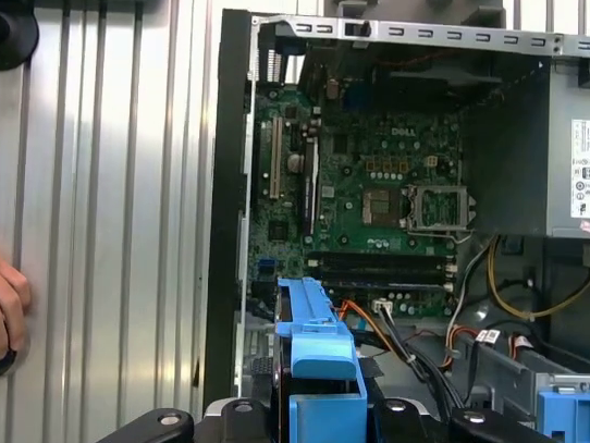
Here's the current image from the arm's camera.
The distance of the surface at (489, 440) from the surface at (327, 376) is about four centimetres.
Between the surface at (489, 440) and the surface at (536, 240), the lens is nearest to the surface at (489, 440).
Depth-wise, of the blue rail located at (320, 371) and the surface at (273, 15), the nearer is the blue rail located at (320, 371).
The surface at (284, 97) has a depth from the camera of forty-seven centimetres.
